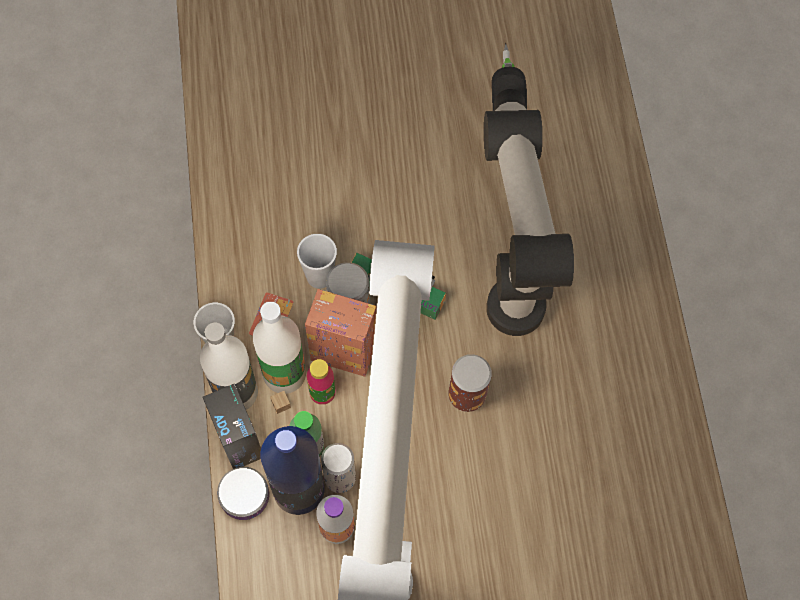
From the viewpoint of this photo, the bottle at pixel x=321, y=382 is 2.05 m away.
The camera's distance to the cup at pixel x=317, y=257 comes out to 2.21 m.
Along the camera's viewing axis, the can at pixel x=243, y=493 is 2.05 m out.
